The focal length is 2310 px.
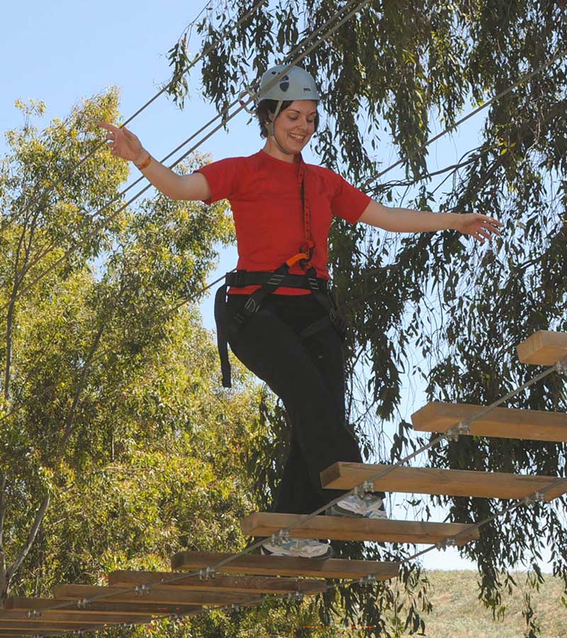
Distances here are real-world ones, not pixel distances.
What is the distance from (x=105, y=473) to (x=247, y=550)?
19043 millimetres

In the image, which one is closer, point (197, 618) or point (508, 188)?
point (508, 188)

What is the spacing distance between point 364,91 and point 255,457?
2.20 metres

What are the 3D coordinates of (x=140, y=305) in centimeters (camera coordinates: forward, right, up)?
(2756, -170, 16)

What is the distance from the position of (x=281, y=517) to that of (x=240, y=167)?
1137 millimetres

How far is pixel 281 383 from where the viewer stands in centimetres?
671

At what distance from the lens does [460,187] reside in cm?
1259

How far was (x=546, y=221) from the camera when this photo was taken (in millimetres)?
12070

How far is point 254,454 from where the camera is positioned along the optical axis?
44.0 ft

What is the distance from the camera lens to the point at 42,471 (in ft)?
78.6

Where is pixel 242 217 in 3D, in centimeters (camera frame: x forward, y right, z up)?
(696, -12, 31)

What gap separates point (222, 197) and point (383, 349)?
5657 mm

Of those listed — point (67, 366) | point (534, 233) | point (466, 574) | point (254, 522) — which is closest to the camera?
point (254, 522)

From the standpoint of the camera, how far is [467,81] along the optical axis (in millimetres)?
13461

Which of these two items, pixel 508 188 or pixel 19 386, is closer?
pixel 508 188

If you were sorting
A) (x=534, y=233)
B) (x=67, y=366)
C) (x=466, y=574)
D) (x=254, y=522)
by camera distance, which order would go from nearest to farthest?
(x=254, y=522) < (x=534, y=233) < (x=67, y=366) < (x=466, y=574)

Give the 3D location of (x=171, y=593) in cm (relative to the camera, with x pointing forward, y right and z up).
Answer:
(901, -44, -107)

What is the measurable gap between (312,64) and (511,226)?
194cm

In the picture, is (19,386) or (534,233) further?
(19,386)

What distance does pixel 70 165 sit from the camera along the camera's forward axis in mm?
27781

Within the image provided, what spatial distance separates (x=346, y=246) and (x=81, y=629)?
3.08 meters

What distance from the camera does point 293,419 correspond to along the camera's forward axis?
22.2 ft

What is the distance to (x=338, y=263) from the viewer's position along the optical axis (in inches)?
512
